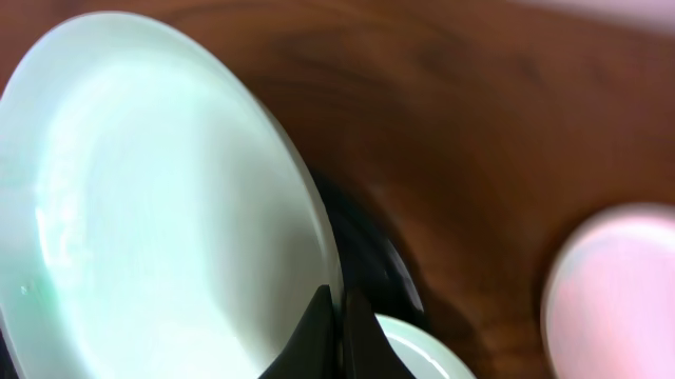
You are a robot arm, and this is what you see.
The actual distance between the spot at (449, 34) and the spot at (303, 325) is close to 34.2 cm.
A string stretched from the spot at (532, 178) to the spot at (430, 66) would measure 14.0 cm.
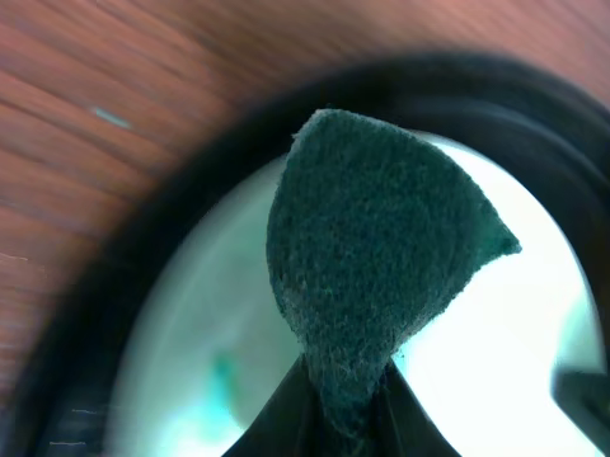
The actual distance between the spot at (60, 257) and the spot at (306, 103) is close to 9.5 cm.
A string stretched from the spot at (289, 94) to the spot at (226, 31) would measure 3.0 cm.
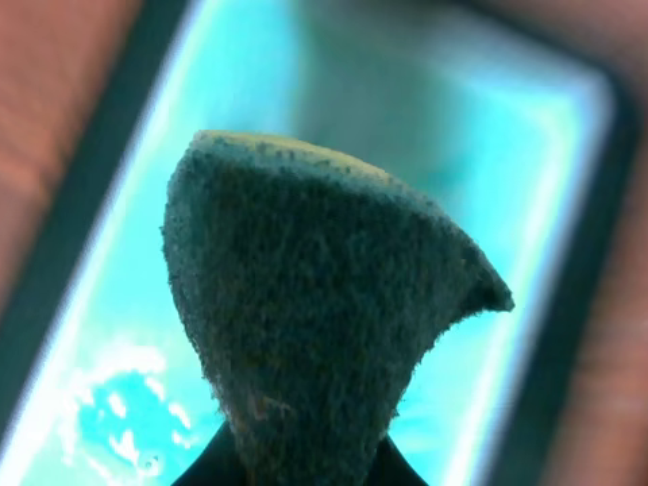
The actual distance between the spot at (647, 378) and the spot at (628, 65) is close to 13.1 cm.
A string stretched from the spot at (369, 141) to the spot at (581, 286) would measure 10.5 cm.
